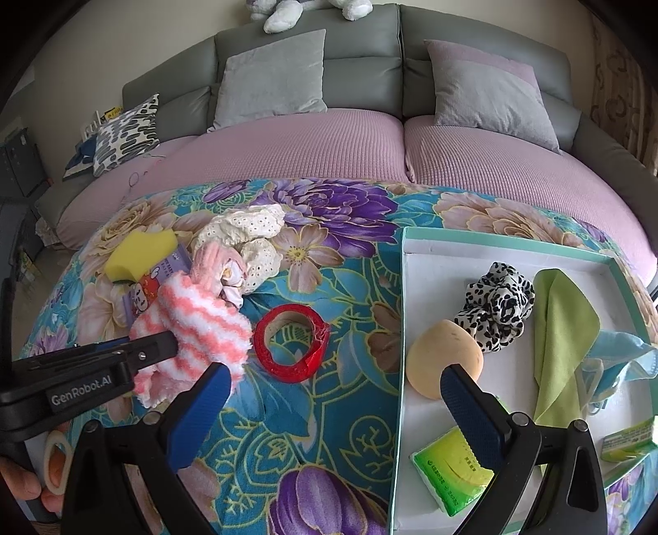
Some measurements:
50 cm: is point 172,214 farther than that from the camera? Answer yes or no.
No
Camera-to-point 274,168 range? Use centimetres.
38.8
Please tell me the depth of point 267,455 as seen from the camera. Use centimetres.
13.5
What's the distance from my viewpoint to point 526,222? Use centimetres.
24.8
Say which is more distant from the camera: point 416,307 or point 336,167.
point 336,167
